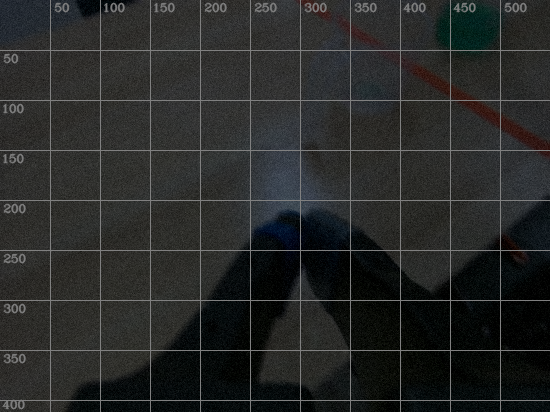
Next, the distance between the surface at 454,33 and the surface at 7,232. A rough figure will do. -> About 53 centimeters.
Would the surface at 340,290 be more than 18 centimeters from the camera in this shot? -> No.
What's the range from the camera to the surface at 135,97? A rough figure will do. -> About 40 centimeters.
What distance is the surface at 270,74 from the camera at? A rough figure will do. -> About 42 centimeters.
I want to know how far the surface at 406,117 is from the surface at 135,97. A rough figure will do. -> About 31 centimeters.
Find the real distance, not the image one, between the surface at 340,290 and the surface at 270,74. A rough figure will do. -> About 37 centimeters.
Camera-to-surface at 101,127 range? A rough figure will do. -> About 37 centimeters.
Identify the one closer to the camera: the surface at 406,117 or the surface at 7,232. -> The surface at 7,232.
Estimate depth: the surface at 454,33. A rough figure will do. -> About 41 centimeters.
